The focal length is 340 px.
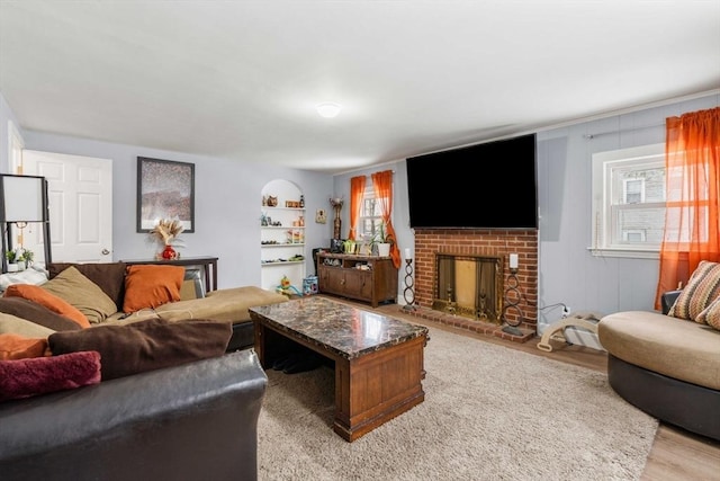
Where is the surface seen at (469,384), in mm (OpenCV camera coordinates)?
(804, 1055, 2484)

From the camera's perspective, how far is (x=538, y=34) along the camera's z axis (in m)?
1.91

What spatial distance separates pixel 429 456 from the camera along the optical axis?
5.56 ft

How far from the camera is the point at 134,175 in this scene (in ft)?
14.8

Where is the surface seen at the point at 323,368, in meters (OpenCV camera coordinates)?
(-0.30, 1.05, 2.77)

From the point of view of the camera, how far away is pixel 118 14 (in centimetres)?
173

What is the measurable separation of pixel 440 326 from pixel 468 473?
2.55 m

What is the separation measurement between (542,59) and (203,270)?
183 inches

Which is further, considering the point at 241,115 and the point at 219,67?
the point at 241,115

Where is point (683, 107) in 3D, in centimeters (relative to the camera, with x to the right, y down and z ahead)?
(270, -111, 283)

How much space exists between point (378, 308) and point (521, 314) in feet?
6.44

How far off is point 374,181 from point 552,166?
8.89ft

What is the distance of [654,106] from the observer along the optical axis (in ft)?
9.68

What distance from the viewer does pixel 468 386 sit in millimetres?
2449

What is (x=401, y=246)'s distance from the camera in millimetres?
5363

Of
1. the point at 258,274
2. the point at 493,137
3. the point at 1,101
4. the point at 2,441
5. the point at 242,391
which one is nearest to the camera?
the point at 2,441

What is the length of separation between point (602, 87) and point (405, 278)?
3.32m

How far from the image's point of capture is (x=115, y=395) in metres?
0.91

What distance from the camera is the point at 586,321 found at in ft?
10.1

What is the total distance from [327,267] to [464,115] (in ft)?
11.4

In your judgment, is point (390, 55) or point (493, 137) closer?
point (390, 55)

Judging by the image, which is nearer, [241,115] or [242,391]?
[242,391]

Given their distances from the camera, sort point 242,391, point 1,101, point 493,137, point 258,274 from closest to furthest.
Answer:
point 242,391
point 1,101
point 493,137
point 258,274
